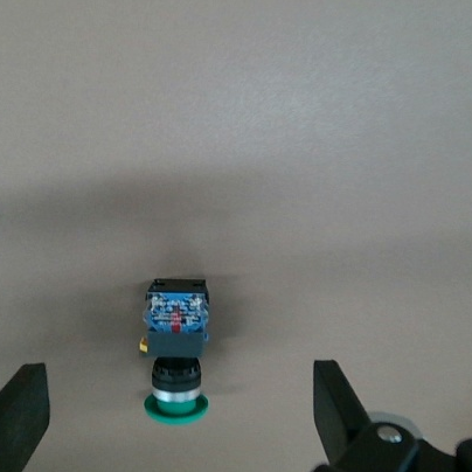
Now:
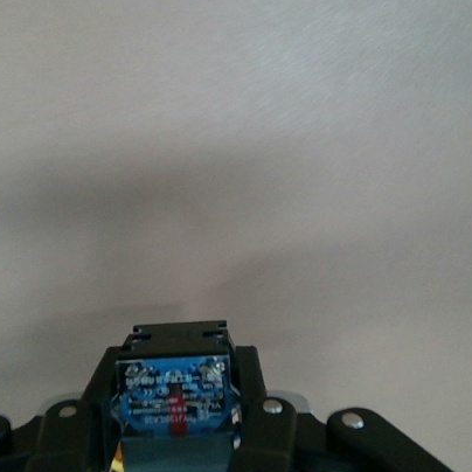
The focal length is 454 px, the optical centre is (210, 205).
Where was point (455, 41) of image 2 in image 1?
[316, 176]
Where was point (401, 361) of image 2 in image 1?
[262, 387]
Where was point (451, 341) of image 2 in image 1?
[299, 378]
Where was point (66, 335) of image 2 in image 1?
[32, 336]
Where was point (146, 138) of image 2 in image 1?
[104, 211]
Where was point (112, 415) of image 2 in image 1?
on the gripper
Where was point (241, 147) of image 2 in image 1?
[167, 226]
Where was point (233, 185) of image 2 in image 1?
[158, 250]
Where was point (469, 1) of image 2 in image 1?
[327, 152]
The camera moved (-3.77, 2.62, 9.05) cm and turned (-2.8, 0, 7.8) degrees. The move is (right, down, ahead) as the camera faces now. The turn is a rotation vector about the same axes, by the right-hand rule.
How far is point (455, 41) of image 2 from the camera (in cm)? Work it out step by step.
Match in image 1: (316, 176)
Lens distortion: small
Without the rotation = (316, 176) rotated by (2.8, 0, -7.8) degrees = (310, 139)
Shift in x = 310 - 455 = -145 px
Pixels from centre = 310 - 210 = 100 px
Depth = (focal length * move right - pixels from centre * move ahead) / shift = (454 * (-3.77) - 100 * 9.05) / (-145) = (-1711.58 - 905) / (-145) = -2616.58 / (-145) = 18.0 cm
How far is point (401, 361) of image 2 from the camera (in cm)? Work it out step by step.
Match in image 1: (262, 387)
Lens distortion: small
Without the rotation = (262, 387) rotated by (2.8, 0, -7.8) degrees = (283, 353)
Shift in x = 283 - 401 = -118 px
Pixels from centre = 283 - 210 = 73 px
Depth = (focal length * move right - pixels from centre * move ahead) / shift = (454 * (-3.77) - 73 * 9.05) / (-118) = (-1711.58 - 660.65) / (-118) = -2372.23 / (-118) = 20.1 cm
